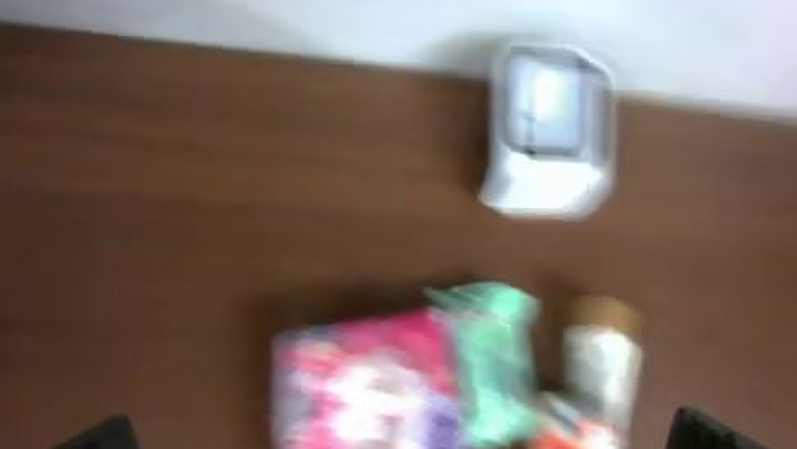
<question>If the gripper were moved to the right, would it end up farther from the teal packet at (491,359)? Yes or no?</question>
<answer>No.</answer>
<question>Which direction in the image, down or up, should the white barcode scanner at (549,126) be moved toward the teal packet at (491,359)?</question>
<answer>Down.</answer>
<question>State which way the white barcode scanner at (549,126) must move sideways for it to be horizontally centred in the photo.</question>
<answer>Left.</answer>
<question>Would the fingertips undershoot the white barcode scanner at (549,126) if the gripper advanced 62 cm? Yes or no?</question>
<answer>No.</answer>
<question>Suppose the gripper extends 60 cm forward. Do the fingertips end up short of the point level with the teal packet at (491,359)? Yes or no?</question>
<answer>No.</answer>
